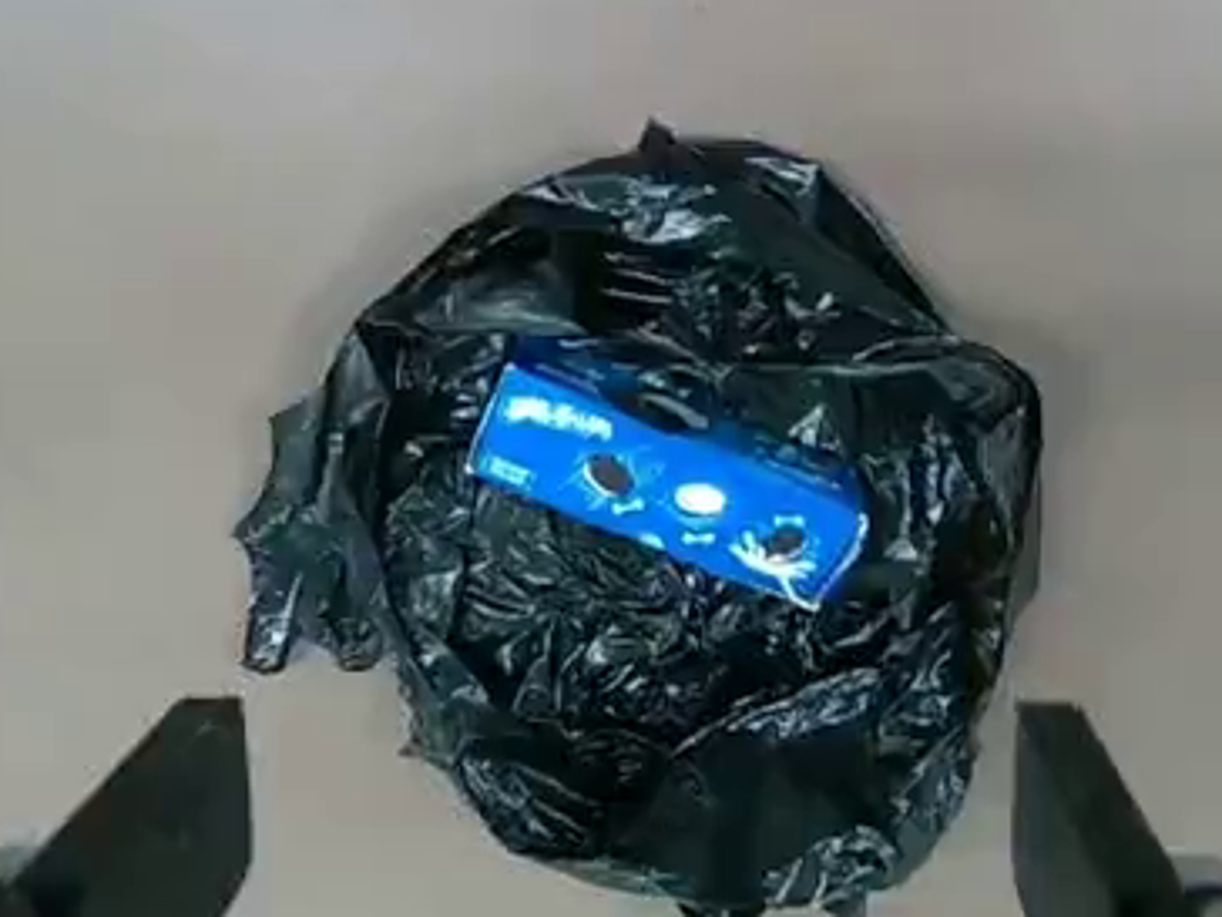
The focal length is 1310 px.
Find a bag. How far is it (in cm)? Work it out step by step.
Location: (706, 744)
Edges: (372, 303), (972, 723)
Apparent span = √((972 − 372)² + (723 − 303)²) = 732 px
Physical span ≈ 34.1 cm
Distance = focal length × physical span ÷ apparent span = 1310 × 34.1 ÷ 732 = 61.0 cm
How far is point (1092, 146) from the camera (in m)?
0.613
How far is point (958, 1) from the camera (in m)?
0.598
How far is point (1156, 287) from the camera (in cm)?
62.8
